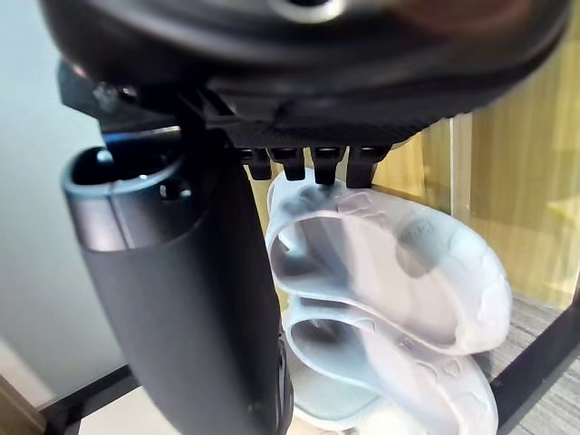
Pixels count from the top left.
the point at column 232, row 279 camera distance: 6.1 centimetres.
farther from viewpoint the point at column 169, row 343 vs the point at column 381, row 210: The point at column 381, row 210.
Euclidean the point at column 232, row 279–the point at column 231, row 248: 0.7 centimetres.
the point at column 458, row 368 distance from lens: 12.8 centimetres.
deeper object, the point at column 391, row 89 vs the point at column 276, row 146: The point at column 276, row 146.
